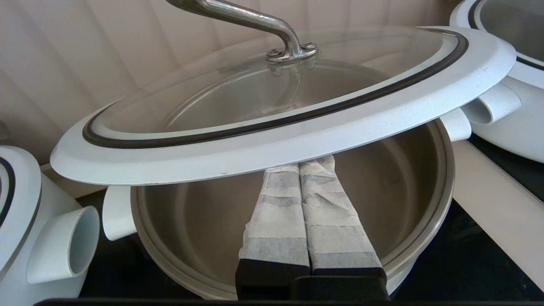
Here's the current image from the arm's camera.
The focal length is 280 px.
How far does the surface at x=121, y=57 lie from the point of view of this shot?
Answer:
Roughly 395 millimetres
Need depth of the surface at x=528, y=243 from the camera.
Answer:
Roughly 307 millimetres
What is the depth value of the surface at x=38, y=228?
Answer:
Roughly 297 millimetres
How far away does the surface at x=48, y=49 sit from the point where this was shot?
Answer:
Roughly 363 millimetres
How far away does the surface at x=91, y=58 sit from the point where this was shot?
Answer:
Roughly 384 millimetres
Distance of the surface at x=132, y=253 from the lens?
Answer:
Roughly 350 millimetres
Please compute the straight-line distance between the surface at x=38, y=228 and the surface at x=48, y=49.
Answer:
Roughly 234 millimetres
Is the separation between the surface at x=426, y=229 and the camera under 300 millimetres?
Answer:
Yes
